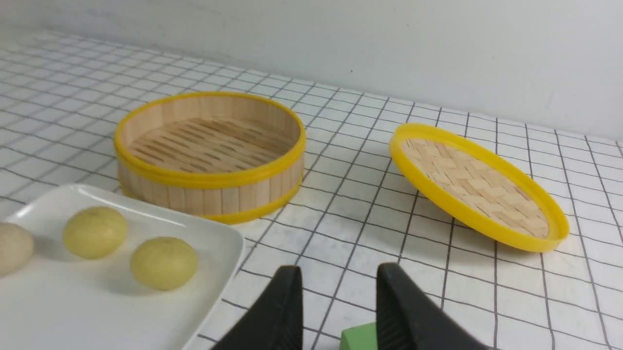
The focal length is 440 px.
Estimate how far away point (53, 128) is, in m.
0.637
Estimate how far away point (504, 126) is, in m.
0.747
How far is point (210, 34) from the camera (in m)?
0.877
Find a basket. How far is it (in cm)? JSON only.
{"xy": [210, 145], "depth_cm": 57.3}
